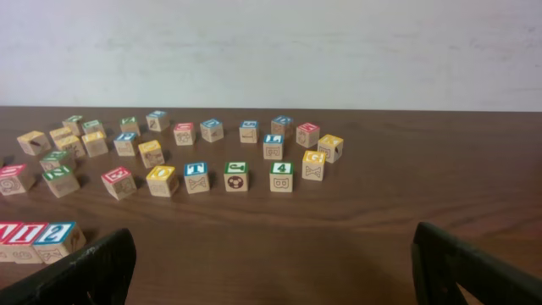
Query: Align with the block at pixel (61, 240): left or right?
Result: left
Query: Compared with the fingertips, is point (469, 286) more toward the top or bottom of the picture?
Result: bottom
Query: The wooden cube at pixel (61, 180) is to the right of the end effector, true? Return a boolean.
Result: false
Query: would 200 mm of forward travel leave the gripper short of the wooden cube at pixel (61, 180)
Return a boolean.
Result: true
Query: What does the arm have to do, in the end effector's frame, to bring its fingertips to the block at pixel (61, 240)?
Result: 208 mm left / 123 mm down / 137 mm forward
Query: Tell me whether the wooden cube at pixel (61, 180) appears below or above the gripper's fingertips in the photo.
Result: above
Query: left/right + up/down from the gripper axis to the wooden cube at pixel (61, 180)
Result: 282 mm left / 119 mm down
